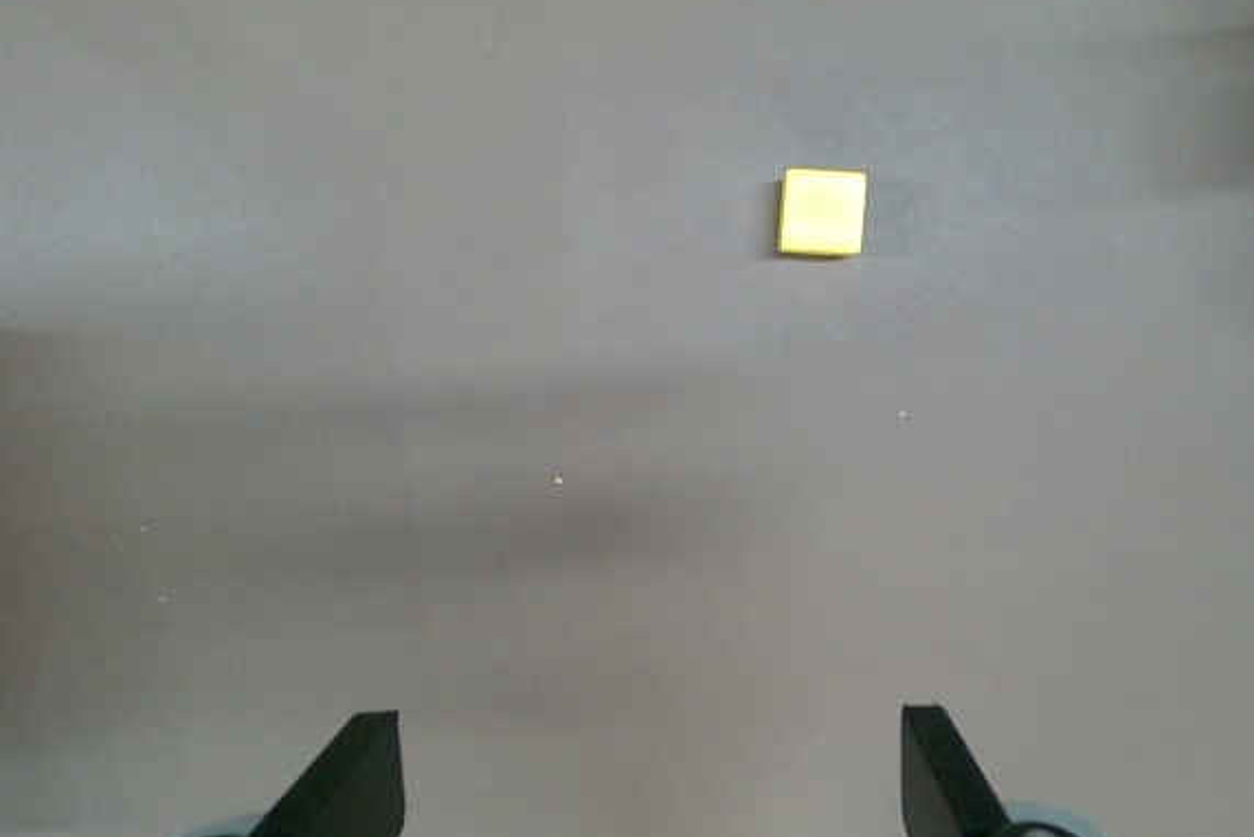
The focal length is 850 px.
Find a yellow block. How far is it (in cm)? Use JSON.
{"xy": [822, 201], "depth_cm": 53.0}
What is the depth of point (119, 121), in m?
0.578
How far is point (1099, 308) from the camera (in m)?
0.575
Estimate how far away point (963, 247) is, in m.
0.572
